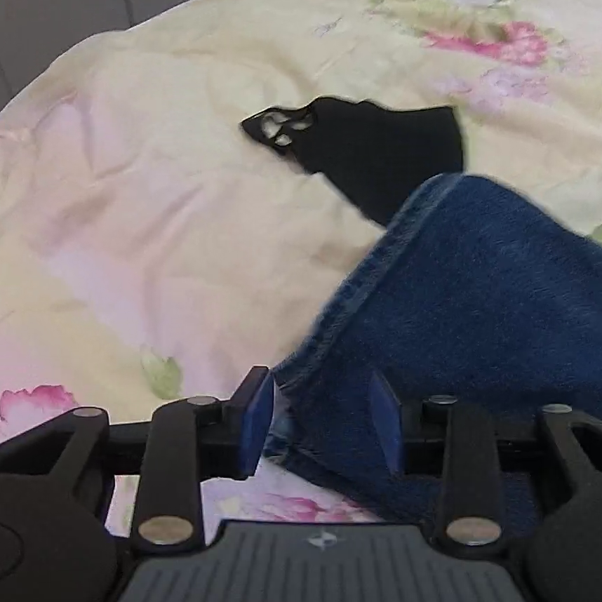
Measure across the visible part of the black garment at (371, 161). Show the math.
True size ≈ 11.8 cm
Edge pixels: (278, 154), (462, 169)
Size in pixels = √((462 - 278)² + (169 - 154)²) = 185 px
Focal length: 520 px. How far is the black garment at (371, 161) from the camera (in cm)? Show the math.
Distance from the camera = focal length · true size / size in pixels = 520 · 11.8 / 185 = 33.2 cm
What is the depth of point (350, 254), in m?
0.279
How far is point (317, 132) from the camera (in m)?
0.339
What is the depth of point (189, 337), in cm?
24.6
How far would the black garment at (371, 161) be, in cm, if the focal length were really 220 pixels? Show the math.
Distance from the camera = focal length · true size / size in pixels = 220 · 11.8 / 185 = 14.0 cm
